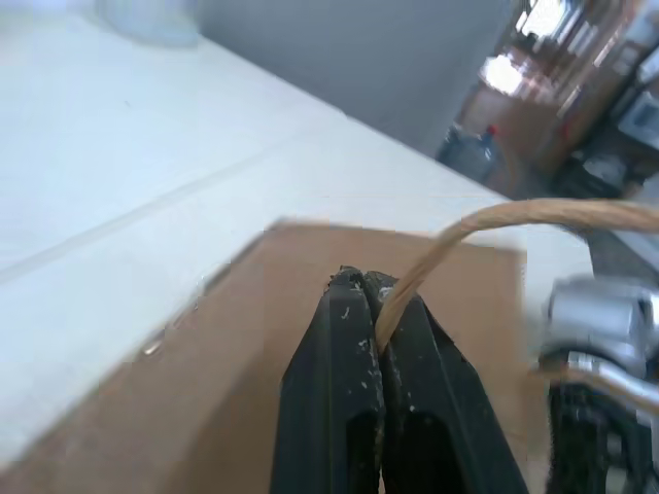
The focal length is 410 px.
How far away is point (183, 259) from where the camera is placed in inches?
10.80

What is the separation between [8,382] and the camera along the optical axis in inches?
7.04

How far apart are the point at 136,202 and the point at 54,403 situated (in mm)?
168

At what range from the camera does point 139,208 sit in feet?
0.987

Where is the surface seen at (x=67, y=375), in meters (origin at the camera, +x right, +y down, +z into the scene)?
(-0.123, 0.059, 0.188)

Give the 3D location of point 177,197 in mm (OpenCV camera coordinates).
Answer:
(-122, -43, 327)

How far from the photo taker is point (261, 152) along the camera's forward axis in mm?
432

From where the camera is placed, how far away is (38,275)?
0.228 meters

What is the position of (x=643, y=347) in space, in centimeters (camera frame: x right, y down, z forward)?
(17.7, 5.5, 22.6)

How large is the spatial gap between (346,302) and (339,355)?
0.50 inches

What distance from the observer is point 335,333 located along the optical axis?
0.065 m

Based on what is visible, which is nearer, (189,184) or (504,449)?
(504,449)

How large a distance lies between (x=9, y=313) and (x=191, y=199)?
0.154 metres

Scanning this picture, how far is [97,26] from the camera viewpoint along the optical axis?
53.5 centimetres

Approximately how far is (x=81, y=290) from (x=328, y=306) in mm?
213

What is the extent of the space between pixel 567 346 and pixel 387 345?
0.709 ft

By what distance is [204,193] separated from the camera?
0.343 metres

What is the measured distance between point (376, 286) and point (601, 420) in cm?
18.6

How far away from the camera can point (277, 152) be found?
1.459 feet
